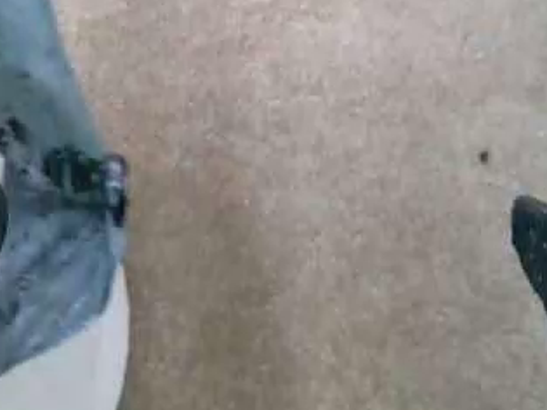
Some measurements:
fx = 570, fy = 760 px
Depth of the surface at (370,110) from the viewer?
around 39.0 centimetres

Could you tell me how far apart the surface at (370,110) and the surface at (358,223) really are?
around 6.9 centimetres

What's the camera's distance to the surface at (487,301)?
around 31.9 centimetres

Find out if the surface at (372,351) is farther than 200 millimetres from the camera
yes

